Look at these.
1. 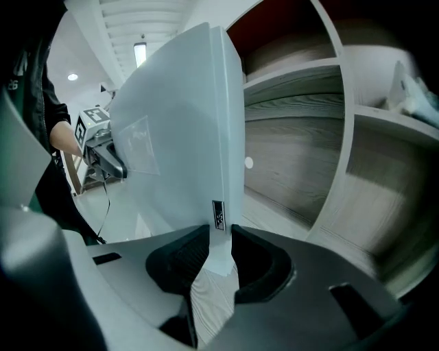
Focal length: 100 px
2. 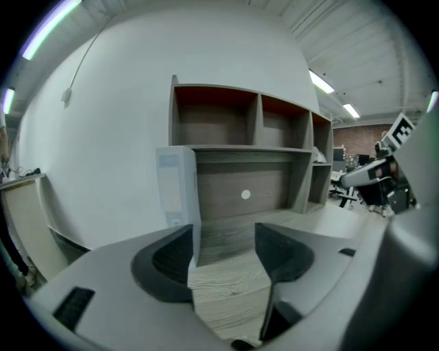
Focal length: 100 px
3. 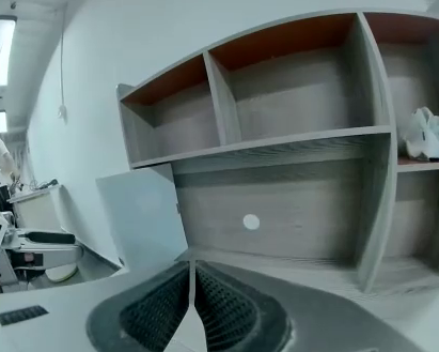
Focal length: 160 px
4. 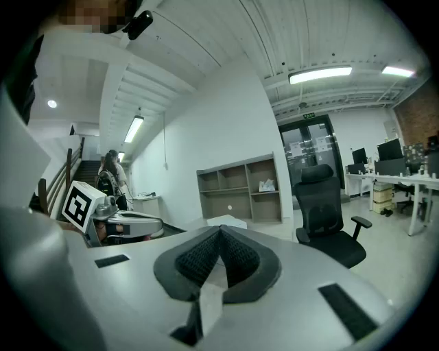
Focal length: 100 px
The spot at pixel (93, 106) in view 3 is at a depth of 28 inches.
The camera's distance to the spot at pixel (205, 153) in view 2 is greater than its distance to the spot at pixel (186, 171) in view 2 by 9 inches.
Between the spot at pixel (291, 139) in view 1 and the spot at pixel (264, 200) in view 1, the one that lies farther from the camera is the spot at pixel (264, 200) in view 1.
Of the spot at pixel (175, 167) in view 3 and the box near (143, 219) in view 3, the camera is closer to the box near (143, 219) in view 3.
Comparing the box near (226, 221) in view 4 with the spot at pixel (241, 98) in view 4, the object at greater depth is the spot at pixel (241, 98) in view 4.
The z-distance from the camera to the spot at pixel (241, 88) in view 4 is 40 inches.
